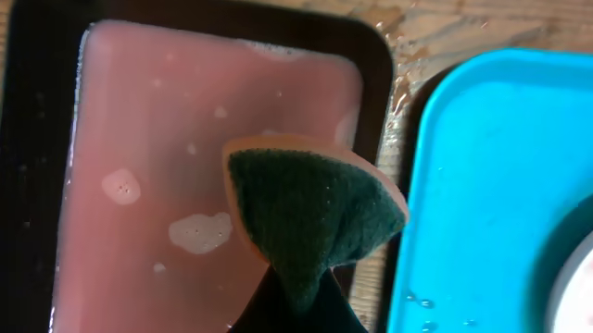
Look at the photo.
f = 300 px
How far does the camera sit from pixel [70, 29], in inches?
It's 6.7 in away.

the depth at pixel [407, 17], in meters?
Pixel [407, 17] sits about 0.175 m away.

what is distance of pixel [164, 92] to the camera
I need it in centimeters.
The camera is 18.3 cm from pixel [164, 92].

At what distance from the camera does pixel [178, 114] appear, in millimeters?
About 183 mm.

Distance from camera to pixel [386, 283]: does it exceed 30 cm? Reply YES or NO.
NO

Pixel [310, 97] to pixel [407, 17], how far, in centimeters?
About 7.3 cm, straight-line.

